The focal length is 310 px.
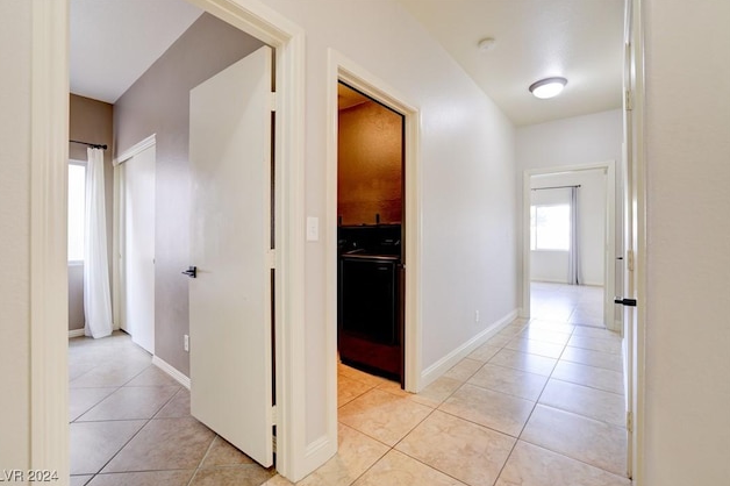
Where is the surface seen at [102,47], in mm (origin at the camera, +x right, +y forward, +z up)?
(-2203, 2610, 1647)

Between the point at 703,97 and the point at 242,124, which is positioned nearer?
the point at 703,97

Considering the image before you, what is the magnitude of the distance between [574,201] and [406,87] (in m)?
7.29

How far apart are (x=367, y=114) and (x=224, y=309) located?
2.46 metres

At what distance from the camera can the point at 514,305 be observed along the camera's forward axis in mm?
4531

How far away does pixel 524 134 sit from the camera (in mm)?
4662

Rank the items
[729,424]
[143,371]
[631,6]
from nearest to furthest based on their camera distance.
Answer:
[729,424], [631,6], [143,371]

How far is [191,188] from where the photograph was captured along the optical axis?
1.98 m

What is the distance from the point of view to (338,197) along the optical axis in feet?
11.7

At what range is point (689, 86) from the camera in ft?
2.74

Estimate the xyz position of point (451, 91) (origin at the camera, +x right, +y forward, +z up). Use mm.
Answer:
(800, 2882, 1403)

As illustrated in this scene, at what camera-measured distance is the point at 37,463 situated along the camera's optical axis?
0.81m

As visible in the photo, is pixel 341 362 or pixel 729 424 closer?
pixel 729 424

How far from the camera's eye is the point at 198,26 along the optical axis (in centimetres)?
229

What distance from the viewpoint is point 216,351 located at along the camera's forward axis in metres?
1.79

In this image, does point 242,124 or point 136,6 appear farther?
point 136,6

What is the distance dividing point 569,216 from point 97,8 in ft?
29.8

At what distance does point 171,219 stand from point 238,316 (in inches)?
54.8

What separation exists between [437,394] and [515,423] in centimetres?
55

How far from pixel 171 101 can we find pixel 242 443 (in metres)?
2.61

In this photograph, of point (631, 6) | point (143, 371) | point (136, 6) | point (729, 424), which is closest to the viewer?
point (729, 424)

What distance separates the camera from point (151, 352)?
3.09 meters

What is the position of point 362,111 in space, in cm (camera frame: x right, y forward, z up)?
(-3, 334, 142)
